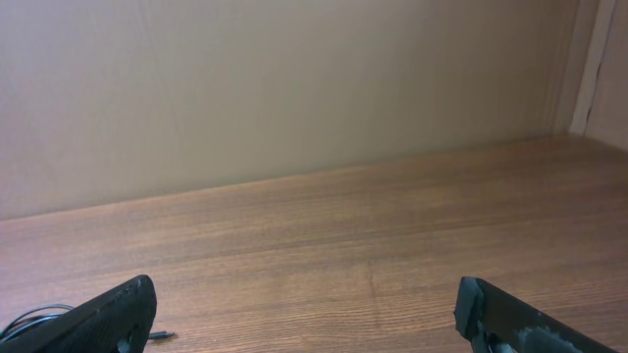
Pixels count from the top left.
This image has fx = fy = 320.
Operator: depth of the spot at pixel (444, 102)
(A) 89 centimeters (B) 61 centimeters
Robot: B
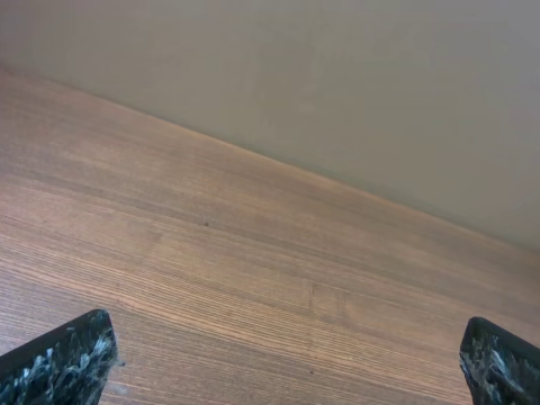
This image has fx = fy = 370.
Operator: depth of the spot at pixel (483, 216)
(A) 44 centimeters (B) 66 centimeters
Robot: B
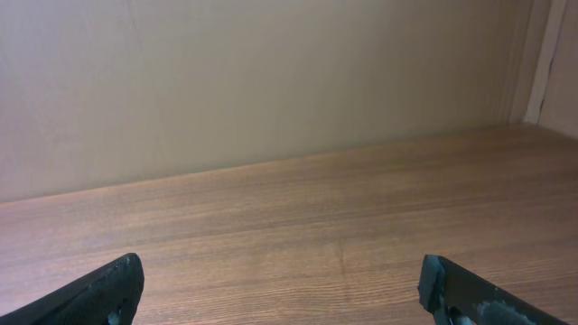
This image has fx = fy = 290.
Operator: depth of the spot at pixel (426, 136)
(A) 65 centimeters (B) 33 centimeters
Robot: A
